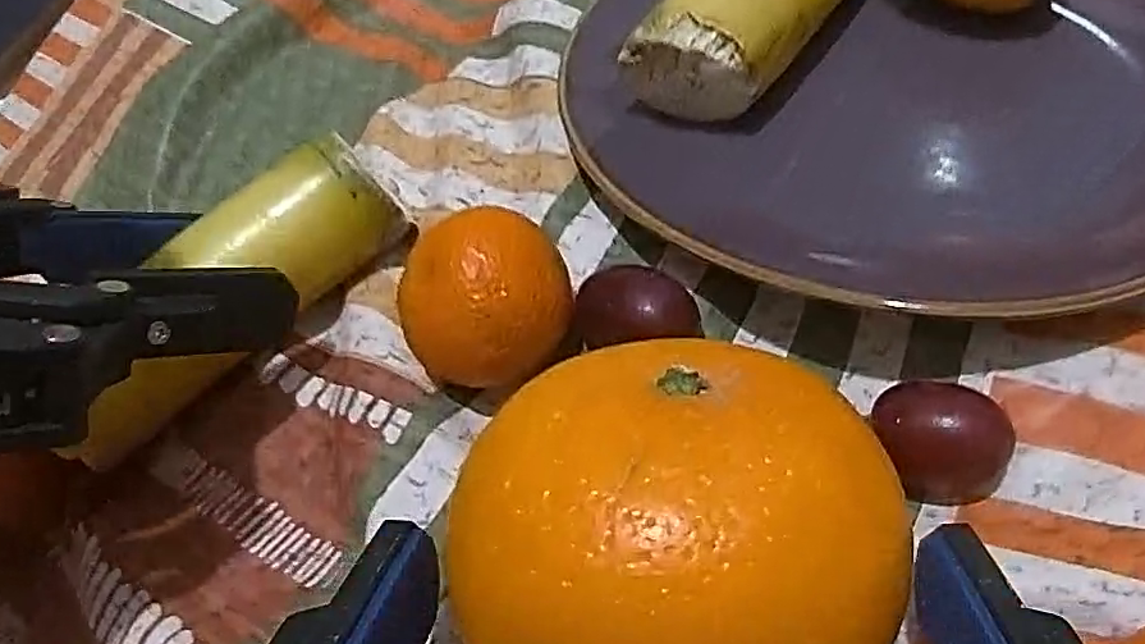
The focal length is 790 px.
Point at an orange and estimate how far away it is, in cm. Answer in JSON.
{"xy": [677, 534], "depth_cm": 8.5}
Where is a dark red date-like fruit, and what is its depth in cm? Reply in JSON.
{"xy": [947, 437], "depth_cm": 13.4}
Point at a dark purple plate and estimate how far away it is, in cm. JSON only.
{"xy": [1075, 152], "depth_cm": 17.9}
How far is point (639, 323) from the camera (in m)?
0.153
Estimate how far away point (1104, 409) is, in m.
0.140
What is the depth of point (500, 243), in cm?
15.2
